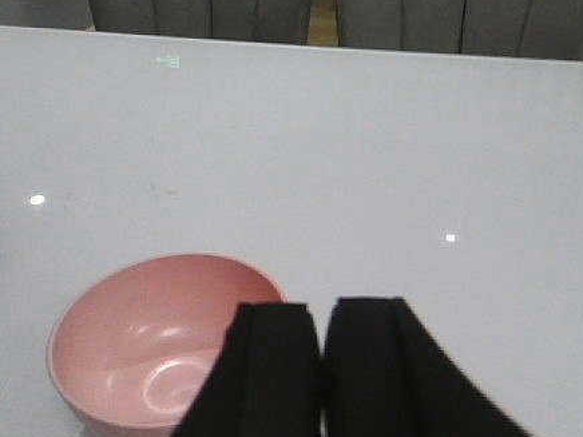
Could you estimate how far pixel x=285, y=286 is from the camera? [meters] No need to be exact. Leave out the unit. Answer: 0.49
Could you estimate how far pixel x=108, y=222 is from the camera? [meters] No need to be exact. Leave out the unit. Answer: 0.56
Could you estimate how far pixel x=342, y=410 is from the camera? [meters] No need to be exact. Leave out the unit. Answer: 0.09
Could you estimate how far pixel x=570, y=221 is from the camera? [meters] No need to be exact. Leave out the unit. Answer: 0.55
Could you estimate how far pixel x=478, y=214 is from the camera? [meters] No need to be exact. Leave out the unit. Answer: 0.56
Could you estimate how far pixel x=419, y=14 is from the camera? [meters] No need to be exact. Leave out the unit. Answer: 1.22
